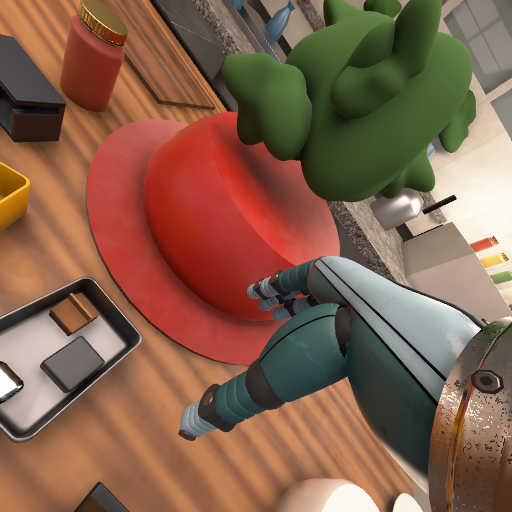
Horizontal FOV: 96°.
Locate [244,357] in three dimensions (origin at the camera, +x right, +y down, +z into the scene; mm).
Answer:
(-20, 176, 398)

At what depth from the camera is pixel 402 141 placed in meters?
0.26

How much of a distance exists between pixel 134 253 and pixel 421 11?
40.5cm

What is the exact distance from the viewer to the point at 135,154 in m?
0.42

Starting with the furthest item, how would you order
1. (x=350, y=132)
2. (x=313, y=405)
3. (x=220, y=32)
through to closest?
1. (x=220, y=32)
2. (x=313, y=405)
3. (x=350, y=132)

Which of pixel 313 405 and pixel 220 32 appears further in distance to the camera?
pixel 220 32

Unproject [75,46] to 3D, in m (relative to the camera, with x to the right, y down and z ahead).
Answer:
(-0.263, -0.306, 0.335)

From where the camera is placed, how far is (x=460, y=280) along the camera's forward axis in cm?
142.5

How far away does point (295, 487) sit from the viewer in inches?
13.97

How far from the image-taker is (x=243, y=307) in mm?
377

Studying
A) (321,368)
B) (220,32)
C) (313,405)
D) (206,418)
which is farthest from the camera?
(220,32)

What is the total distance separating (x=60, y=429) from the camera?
0.746 ft

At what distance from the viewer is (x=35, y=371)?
0.23m

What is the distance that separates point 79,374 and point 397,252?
6.456ft

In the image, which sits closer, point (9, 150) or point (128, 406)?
point (128, 406)

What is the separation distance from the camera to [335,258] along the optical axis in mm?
110

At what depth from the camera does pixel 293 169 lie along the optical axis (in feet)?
1.74

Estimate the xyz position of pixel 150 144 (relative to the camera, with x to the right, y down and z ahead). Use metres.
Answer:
(-0.211, -0.223, 0.460)

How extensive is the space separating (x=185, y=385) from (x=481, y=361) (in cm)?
35.6

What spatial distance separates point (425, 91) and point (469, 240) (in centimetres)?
237.4

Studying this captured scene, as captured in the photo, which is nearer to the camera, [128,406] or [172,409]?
[128,406]

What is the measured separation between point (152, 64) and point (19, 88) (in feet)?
1.38
